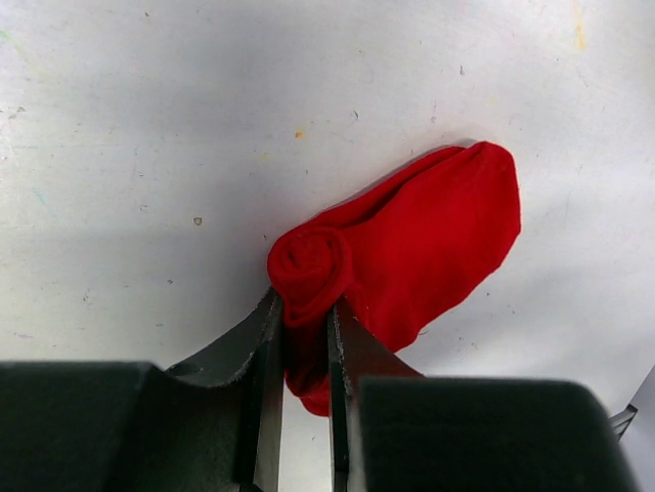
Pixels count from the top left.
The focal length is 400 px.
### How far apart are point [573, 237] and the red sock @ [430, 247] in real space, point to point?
About 14.1 cm.

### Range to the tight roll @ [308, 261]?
About 13.8 cm.

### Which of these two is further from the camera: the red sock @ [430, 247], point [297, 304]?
The red sock @ [430, 247].

